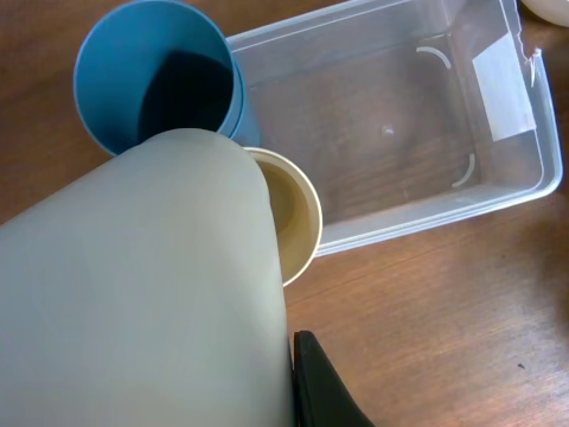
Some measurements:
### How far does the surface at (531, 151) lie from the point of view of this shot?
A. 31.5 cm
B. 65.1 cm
A

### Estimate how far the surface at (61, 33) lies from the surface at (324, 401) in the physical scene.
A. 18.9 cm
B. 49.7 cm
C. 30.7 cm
B

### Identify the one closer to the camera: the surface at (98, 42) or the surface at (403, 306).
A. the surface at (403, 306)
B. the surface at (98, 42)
B

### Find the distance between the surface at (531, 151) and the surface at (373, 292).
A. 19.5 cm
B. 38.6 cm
A

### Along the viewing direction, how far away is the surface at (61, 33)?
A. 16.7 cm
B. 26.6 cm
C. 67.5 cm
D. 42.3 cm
D

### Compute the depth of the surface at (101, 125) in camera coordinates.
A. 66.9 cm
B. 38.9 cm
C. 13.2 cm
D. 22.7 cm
D

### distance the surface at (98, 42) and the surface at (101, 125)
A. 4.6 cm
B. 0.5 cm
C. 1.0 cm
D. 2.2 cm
A

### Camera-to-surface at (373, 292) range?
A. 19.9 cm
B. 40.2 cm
B

